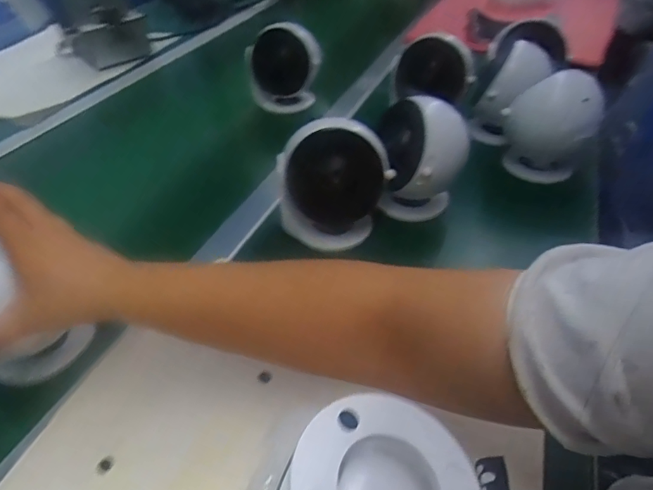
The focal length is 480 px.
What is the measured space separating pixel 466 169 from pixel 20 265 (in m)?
0.47

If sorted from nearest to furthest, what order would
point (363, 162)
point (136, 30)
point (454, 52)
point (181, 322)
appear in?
point (181, 322), point (363, 162), point (454, 52), point (136, 30)

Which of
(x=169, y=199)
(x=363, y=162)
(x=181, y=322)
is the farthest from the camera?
(x=169, y=199)

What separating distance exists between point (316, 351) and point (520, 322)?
5.07 inches

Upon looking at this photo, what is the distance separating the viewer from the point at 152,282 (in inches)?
12.99

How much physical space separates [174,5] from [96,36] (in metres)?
0.59

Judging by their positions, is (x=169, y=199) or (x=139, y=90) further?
(x=169, y=199)

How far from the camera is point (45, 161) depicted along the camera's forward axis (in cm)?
126.7

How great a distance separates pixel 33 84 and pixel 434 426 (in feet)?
3.62

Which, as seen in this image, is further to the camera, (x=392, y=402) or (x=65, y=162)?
(x=65, y=162)

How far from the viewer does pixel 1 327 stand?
326 mm

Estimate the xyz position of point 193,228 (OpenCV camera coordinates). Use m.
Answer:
(-0.452, -0.056, 1.614)

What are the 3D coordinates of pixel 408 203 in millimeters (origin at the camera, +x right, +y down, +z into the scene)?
(93, -47, 541)

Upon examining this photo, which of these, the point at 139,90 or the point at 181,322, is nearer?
the point at 181,322

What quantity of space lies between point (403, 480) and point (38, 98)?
110.2 centimetres

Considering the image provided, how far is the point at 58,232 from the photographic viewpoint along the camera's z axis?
355 millimetres

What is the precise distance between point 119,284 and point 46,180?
113.6 cm

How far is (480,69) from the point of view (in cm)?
61.7

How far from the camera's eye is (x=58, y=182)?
51.58 inches

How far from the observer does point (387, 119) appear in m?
0.49

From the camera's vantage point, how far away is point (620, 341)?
0.21m

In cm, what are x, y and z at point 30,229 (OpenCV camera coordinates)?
(-21.1, -1.1, 34.0)

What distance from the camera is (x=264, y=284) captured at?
12.57 inches
